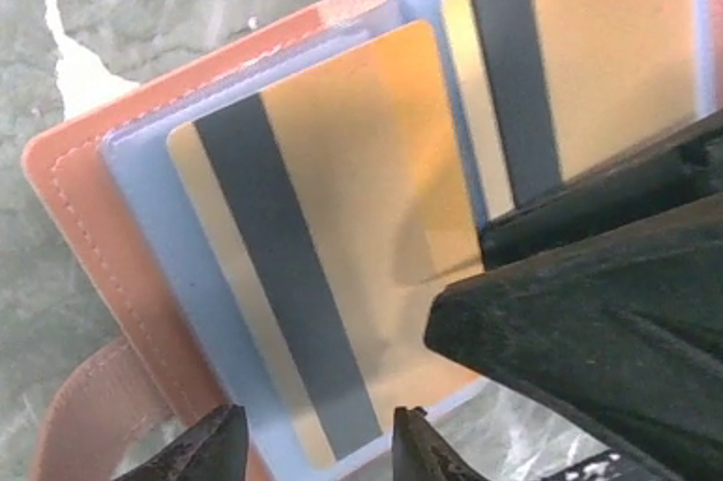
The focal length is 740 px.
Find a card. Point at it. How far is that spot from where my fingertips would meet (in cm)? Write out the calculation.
Where the fingertips would meet: at (352, 428), depth ≈ 14.9 cm
Card: at (321, 182), depth ≈ 13.9 cm
Ahead = object depth - fingertip depth = 13.9 - 14.9 = -1.0 cm
Right of the fingertips ≈ -0.6 cm
Down from the fingertips ≈ -4.8 cm
Distance = sqrt(ahead^2 + right^2 + down^2) = sqrt((-1.0)^2 + (-0.6)^2 + (-4.8)^2) = 4.9 cm
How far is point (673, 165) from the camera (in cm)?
14.2
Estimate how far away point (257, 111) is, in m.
0.128
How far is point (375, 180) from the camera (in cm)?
14.4
